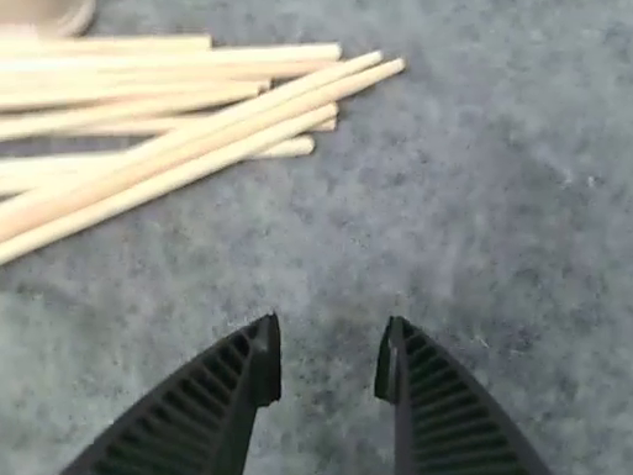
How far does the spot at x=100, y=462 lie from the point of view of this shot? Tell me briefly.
3.2 inches, roughly.

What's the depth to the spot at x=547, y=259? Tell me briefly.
Looks like 6.6 inches.

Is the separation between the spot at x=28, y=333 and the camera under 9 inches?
Yes

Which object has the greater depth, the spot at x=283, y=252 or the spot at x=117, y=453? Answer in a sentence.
The spot at x=283, y=252 is the farther one.

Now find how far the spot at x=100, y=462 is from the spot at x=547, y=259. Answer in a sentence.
They're about 5.3 inches apart.

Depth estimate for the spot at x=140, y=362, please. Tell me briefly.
About 6.1 inches from the camera.

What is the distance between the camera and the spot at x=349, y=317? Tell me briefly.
Roughly 6.3 inches.

